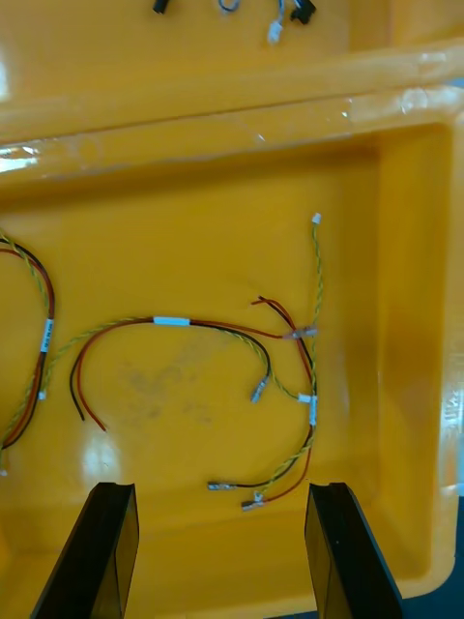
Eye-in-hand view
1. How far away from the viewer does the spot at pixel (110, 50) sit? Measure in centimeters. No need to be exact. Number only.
20
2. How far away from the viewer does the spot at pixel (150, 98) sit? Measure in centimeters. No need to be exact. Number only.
15
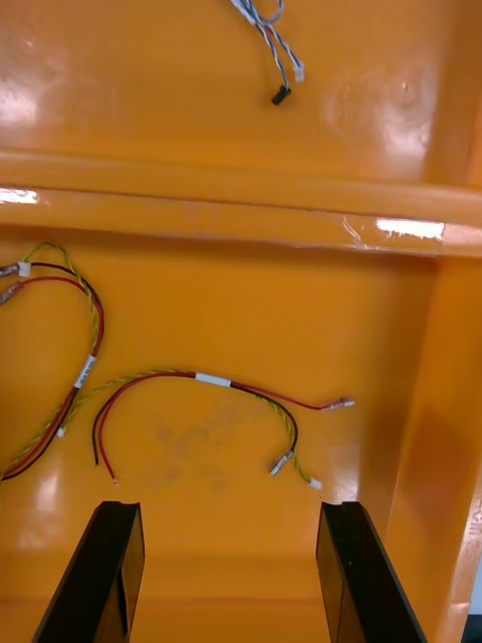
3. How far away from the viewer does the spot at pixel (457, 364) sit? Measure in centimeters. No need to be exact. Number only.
23
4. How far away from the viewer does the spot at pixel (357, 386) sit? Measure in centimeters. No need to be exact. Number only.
27
